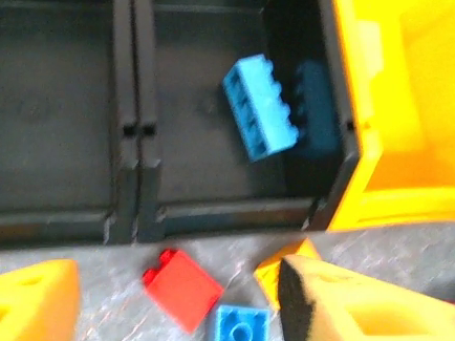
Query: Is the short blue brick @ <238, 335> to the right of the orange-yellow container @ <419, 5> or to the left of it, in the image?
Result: left
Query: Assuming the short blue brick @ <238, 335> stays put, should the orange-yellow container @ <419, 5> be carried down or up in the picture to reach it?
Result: down
